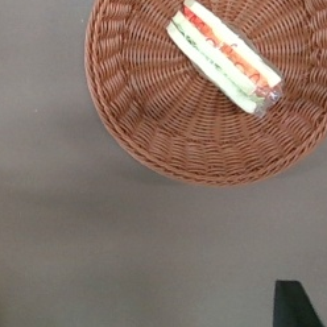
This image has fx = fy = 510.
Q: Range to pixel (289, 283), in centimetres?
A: 14.5 cm or so.
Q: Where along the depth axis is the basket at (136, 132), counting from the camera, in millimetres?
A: 592 mm or so.
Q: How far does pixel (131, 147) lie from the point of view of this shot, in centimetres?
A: It's 58.3 cm away.
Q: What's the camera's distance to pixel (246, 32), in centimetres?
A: Looks like 56.7 cm.
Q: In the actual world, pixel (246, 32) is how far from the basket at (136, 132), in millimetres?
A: It comes to 169 mm.
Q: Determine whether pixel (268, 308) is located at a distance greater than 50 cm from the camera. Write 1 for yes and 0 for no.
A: 1
